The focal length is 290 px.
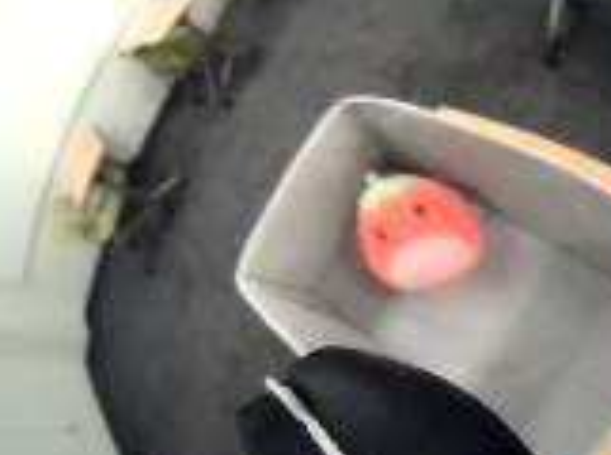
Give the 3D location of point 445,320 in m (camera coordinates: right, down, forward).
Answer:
(0.170, 0.113, 0.330)

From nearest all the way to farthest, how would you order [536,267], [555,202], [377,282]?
1. [555,202]
2. [536,267]
3. [377,282]

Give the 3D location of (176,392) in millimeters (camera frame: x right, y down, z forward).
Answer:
(-869, 1145, 1743)

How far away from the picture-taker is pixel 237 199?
1814 millimetres

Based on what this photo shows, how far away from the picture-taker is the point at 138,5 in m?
1.944

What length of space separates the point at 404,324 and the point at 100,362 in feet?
10.528

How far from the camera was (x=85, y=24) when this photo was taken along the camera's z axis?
1.721 m

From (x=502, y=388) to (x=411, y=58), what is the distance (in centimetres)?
158.6

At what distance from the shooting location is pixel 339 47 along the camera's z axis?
166.7 centimetres

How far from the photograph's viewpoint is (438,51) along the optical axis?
130.7 centimetres

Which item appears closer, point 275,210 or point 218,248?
point 275,210

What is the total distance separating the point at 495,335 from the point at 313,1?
2524mm

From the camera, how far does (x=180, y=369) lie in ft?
5.801

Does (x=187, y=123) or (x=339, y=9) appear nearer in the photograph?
(x=339, y=9)

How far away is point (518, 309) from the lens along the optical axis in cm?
28.8

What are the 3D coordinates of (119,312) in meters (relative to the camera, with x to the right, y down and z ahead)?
(-1.688, 0.797, 2.333)

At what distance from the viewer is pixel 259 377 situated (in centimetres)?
144.2

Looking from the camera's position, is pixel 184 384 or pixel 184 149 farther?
pixel 184 149

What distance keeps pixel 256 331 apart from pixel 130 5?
9.348ft

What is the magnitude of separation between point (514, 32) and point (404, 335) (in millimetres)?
1631

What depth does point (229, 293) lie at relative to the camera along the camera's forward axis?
5.502ft

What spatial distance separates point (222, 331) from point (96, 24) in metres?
2.682

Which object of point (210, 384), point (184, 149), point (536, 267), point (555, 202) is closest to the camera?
point (555, 202)
